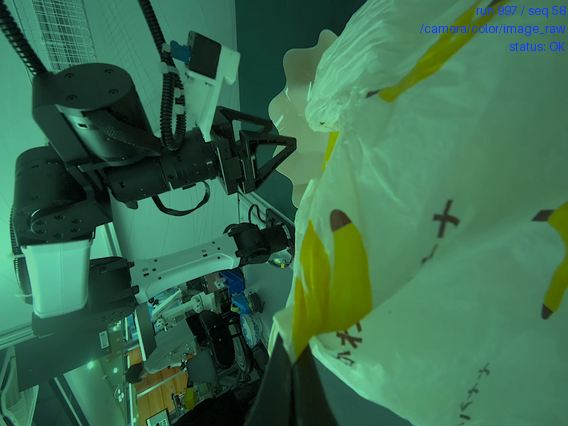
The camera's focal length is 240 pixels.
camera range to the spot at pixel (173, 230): 82.8 cm.
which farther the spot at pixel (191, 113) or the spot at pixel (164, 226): The spot at pixel (164, 226).
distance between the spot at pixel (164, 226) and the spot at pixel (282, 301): 45.3 cm.
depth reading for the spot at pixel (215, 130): 27.2 cm.
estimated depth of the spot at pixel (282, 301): 75.5 cm.
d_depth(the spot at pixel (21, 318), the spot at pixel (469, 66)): 60.2 cm.
